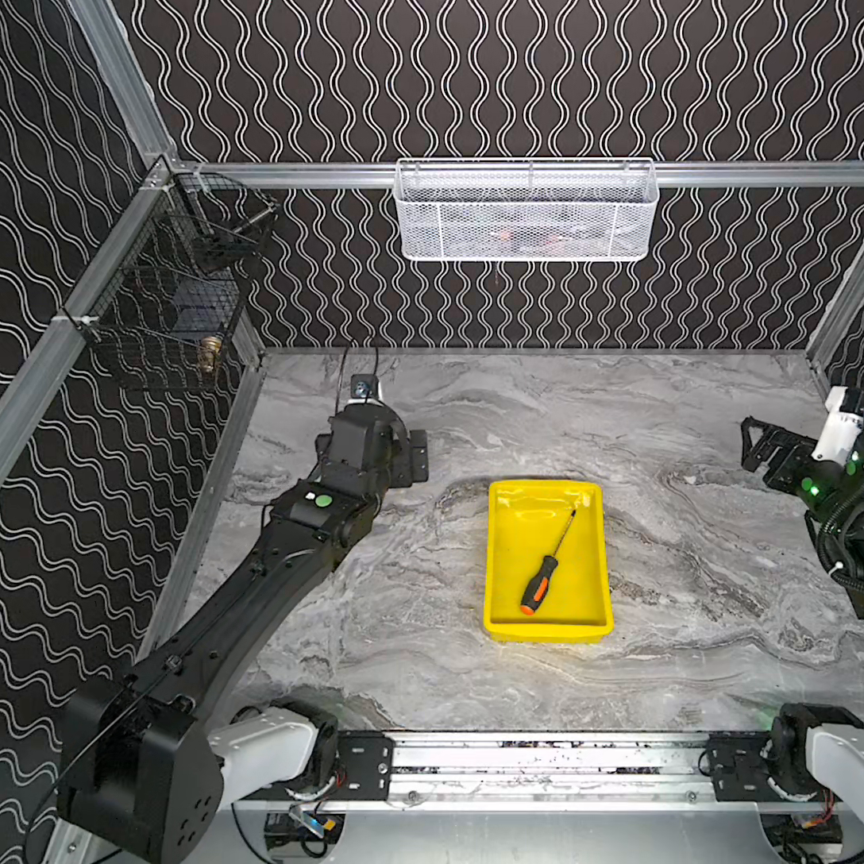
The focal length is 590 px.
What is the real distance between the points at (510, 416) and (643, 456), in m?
0.26
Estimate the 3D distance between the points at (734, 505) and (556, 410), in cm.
35.9
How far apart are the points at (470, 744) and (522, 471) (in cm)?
43.3
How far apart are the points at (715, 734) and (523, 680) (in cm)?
26.5
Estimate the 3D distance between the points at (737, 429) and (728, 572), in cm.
29.8
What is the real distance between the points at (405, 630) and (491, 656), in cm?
13.4
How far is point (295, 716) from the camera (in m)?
0.65
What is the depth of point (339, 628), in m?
0.88
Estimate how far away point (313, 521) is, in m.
0.56
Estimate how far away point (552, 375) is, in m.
1.21
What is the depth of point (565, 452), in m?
1.07
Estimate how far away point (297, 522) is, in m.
0.56
